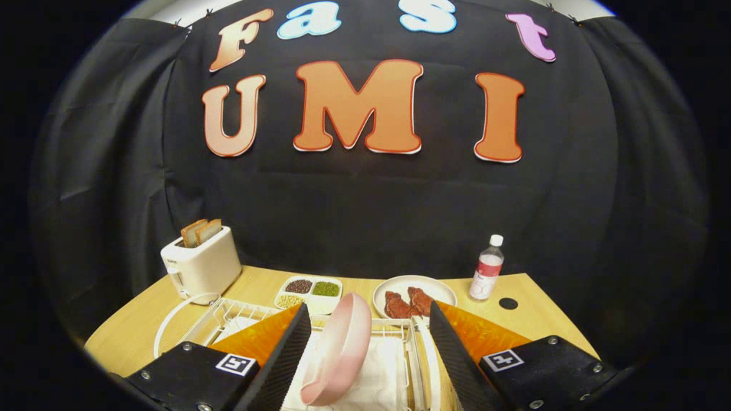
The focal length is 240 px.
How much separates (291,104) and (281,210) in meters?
0.364

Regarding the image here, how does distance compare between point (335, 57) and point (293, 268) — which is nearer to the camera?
point (335, 57)

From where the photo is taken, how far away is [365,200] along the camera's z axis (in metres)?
0.639

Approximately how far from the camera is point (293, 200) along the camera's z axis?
26.25 inches

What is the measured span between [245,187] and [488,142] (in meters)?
0.737

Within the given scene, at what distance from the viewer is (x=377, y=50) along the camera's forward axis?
0.526m

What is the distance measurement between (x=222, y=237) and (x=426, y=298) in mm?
520

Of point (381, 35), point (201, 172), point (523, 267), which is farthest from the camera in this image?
point (201, 172)

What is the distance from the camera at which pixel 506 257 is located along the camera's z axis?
0.631m

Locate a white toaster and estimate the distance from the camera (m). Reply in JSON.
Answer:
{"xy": [201, 263], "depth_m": 0.409}

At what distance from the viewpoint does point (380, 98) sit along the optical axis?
0.562 meters

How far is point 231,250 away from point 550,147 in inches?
38.37

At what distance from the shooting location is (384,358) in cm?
32.4

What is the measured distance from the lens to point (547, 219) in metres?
0.582

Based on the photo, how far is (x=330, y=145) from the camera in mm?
612

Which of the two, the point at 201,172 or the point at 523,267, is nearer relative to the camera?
the point at 523,267

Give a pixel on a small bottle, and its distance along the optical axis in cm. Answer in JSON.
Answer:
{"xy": [488, 268], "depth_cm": 45.1}

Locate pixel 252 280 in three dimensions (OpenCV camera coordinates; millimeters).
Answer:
(-306, 231, 558)

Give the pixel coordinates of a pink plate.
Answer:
[341, 345]

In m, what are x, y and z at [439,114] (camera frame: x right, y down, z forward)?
(0.193, -0.274, 0.556)
